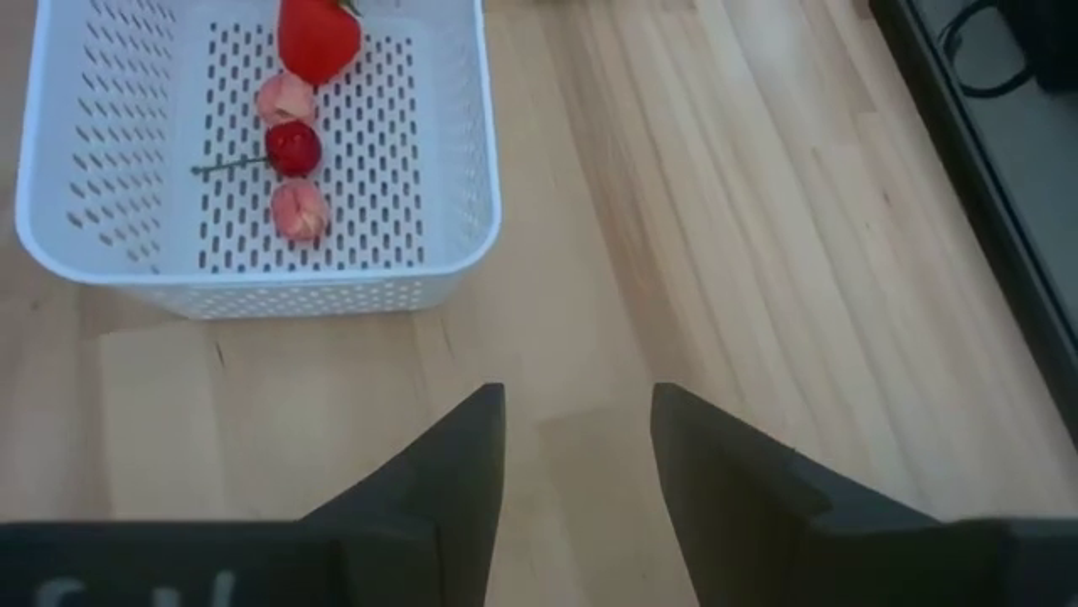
Q: I'm about to grab the small red fruit located at [300, 209]. How wide is it?
a. 0.2 inches
b. 0.5 inches
c. 1.0 inches
d. 0.1 inches
A: c. 1.0 inches
Q: Where along the depth axis is the small red fruit located at [300, 209], counting from the camera?
a. 9.8 inches
b. 17.8 inches
A: a. 9.8 inches
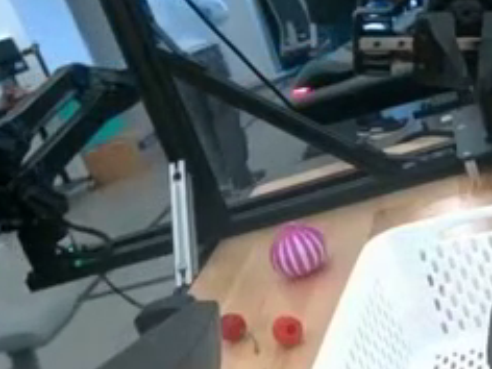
Q: I'm about to grab the ball located at [299, 255]. How wide is it?
a. 2.0 inches
b. 6.6 inches
c. 3.7 inches
d. 11.9 inches
A: a. 2.0 inches
Q: Where along the depth axis is the small red fruit located at [286, 324], counting from the camera?
a. 11.4 inches
b. 37.0 inches
c. 66.7 inches
d. 20.5 inches
A: d. 20.5 inches
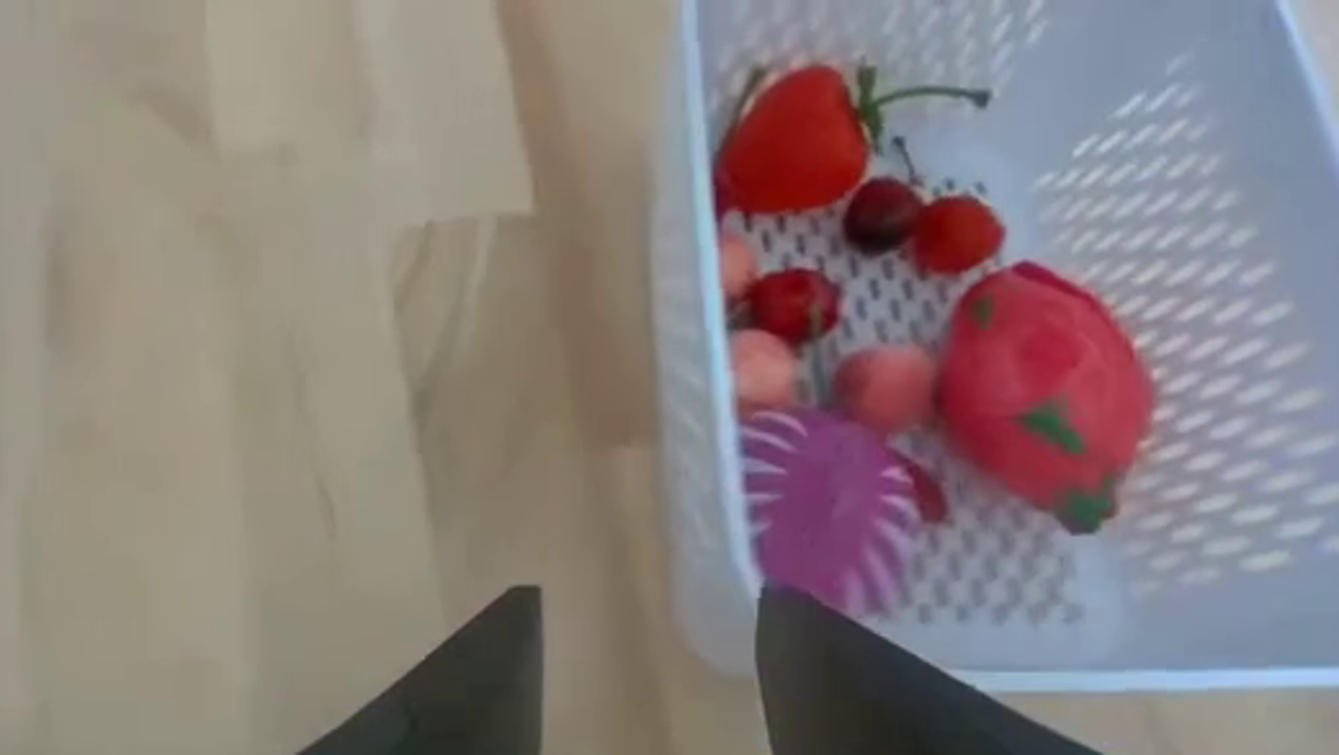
Q: I'm about to grab the strawberry located at [959, 235]. How wide is it?
a. 3.1 inches
b. 1.8 inches
c. 1.0 inches
d. 5.5 inches
A: c. 1.0 inches
Q: Where along the depth axis is the strawberry located at [959, 235], counting from the camera?
a. 4.4 inches
b. 9.2 inches
c. 2.1 inches
d. 19.2 inches
A: b. 9.2 inches
